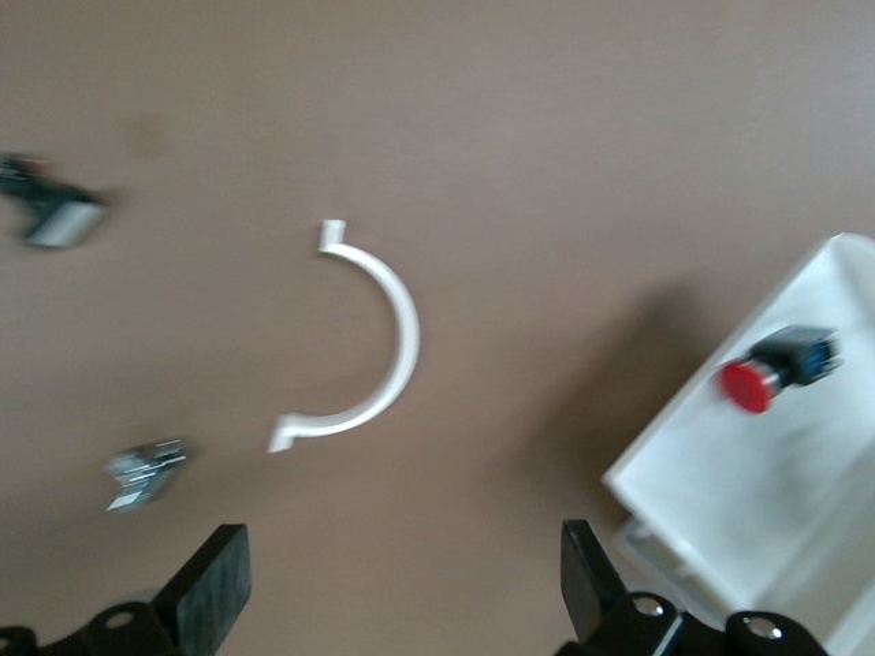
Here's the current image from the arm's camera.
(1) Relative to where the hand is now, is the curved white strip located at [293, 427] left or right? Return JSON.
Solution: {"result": "left"}
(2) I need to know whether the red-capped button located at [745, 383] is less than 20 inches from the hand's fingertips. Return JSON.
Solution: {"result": true}
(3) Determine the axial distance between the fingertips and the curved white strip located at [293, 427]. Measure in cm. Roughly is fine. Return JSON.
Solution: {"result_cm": 27}
